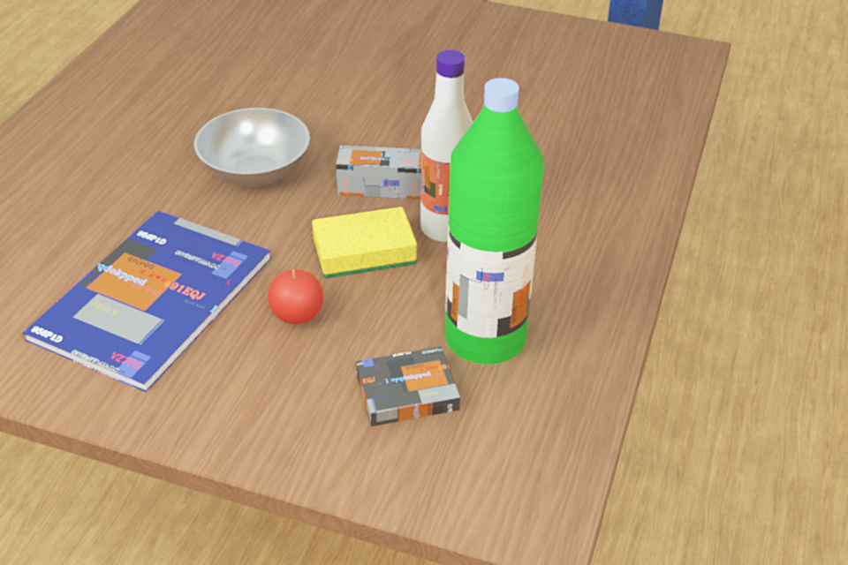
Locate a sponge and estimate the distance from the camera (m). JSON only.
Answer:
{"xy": [364, 242], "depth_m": 1.260}

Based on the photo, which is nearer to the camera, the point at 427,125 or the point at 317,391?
the point at 317,391

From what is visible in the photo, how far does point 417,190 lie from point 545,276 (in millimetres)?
204

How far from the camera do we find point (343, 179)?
1.359 metres

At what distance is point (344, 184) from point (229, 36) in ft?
1.416

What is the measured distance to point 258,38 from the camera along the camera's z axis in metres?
1.657

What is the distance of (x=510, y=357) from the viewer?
1.168m

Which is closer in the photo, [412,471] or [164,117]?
[412,471]

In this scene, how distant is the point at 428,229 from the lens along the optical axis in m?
1.310

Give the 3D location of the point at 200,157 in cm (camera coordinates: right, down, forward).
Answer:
(-27.1, -15.2, 135.1)

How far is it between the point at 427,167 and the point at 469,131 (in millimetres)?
238

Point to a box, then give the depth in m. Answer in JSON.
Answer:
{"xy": [407, 386], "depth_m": 1.112}

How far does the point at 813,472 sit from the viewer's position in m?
2.069

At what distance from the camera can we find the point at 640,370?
1.162 metres

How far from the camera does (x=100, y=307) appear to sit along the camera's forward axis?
3.955 feet

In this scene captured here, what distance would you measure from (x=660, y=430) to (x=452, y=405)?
44.46 inches

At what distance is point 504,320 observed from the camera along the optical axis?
1125 mm

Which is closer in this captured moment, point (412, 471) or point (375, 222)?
point (412, 471)

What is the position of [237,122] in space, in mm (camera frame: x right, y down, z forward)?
(-241, -207, 1431)
